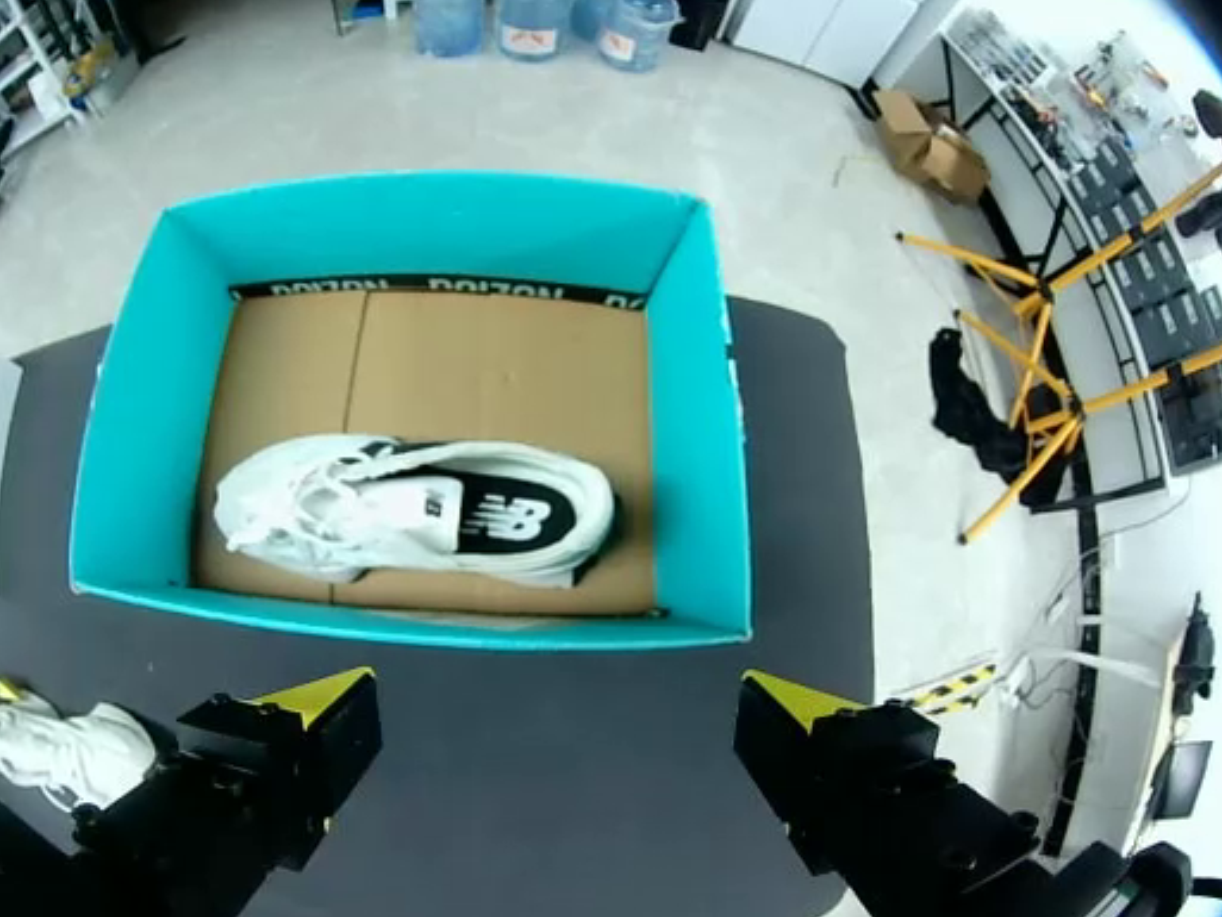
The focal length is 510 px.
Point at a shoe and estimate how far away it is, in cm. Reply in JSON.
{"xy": [337, 506], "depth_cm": 29.4}
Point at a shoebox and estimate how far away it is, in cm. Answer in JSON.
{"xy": [539, 310], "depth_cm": 41.7}
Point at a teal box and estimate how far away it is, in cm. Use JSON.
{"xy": [613, 244], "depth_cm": 34.2}
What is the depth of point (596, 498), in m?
0.30
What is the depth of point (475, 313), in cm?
41.1
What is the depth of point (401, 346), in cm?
39.8
